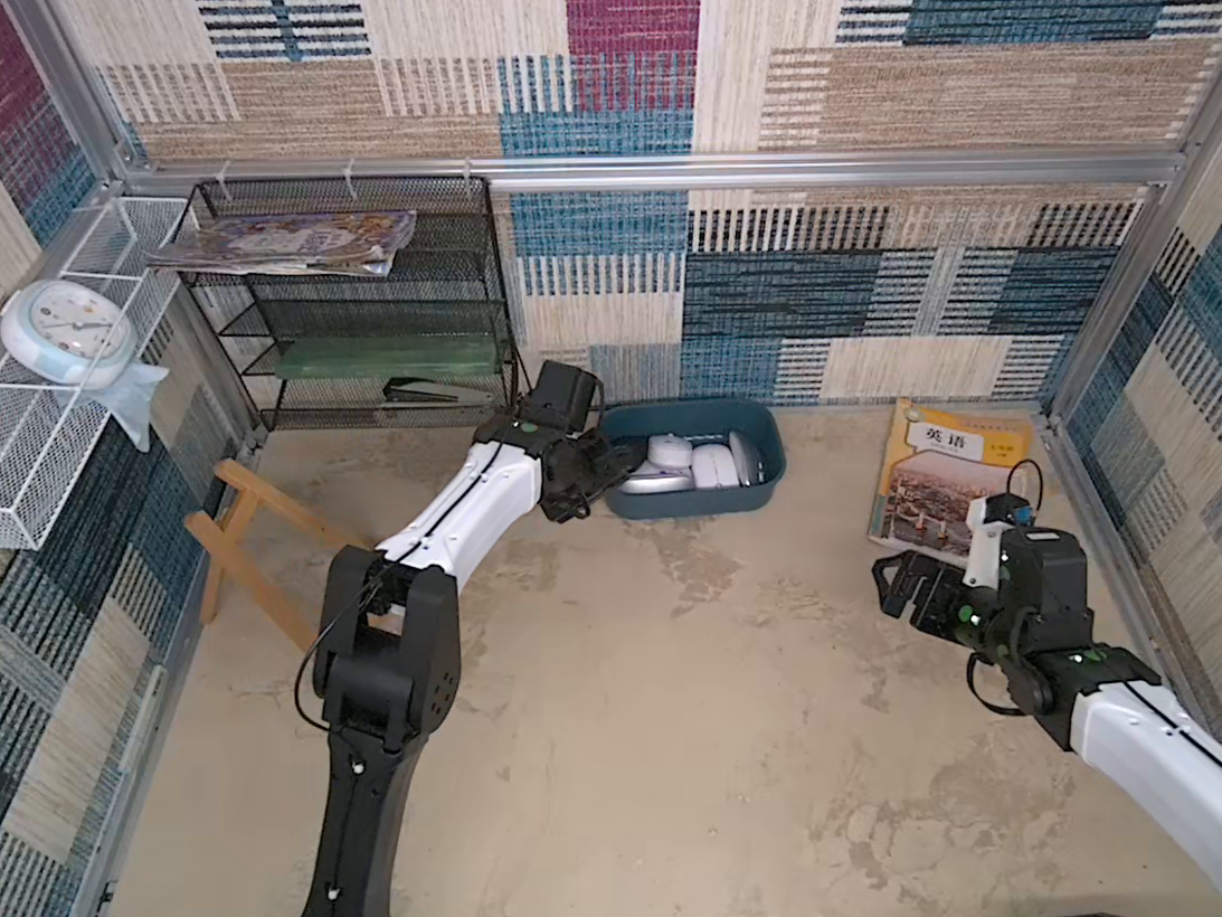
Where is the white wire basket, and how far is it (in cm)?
(81, 328), 76.7 cm
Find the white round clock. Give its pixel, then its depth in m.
(70, 330), 0.762 m
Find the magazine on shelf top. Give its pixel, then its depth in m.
(286, 236), 0.918 m
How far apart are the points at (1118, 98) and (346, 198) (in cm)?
84.9
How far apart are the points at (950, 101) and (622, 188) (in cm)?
37.0
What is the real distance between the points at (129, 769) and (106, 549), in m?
0.249
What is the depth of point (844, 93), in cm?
90.8
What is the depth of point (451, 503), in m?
0.675
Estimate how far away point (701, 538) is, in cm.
109.3
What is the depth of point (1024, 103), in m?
0.923
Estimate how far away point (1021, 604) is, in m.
0.682
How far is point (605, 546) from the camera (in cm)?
108.2
